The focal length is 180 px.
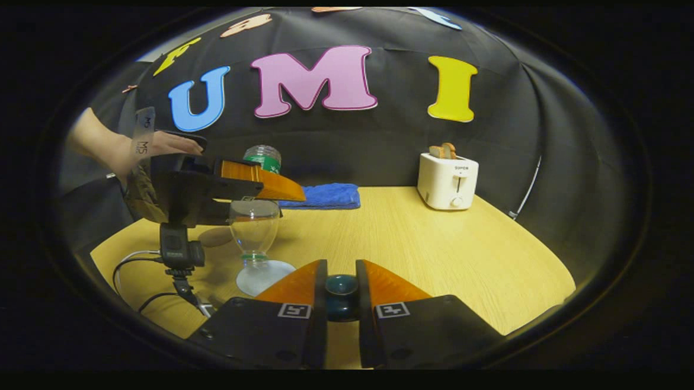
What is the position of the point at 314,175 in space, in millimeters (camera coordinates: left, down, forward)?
(111, -78, 610)

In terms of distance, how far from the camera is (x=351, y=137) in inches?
20.71

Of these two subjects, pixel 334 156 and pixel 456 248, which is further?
pixel 334 156

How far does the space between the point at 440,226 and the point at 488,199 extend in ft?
1.647

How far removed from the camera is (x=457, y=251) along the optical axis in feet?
0.871

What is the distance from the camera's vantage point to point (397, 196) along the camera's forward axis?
54.0 centimetres

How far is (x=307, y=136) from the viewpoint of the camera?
1.725 ft

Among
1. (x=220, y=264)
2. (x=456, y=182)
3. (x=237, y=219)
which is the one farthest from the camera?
(x=456, y=182)

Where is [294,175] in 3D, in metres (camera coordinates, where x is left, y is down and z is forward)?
(0.182, -0.078, 0.612)

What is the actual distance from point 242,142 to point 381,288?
650mm

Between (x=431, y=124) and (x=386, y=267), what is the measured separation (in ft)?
1.599

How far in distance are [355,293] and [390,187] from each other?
1.825 feet

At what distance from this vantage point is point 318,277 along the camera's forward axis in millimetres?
106

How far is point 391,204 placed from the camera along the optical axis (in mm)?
487

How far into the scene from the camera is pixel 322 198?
1.641 feet

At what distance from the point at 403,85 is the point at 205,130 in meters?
0.722

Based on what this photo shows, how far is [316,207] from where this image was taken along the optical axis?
1.562ft

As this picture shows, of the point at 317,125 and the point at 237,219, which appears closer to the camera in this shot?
the point at 237,219

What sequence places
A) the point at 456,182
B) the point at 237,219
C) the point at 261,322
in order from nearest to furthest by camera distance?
the point at 261,322, the point at 237,219, the point at 456,182

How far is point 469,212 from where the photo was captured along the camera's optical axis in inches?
16.12

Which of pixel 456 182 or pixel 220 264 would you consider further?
pixel 456 182

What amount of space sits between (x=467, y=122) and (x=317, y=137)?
51.8 cm

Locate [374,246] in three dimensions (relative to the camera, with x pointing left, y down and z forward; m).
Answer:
(-0.050, 0.105, 0.309)
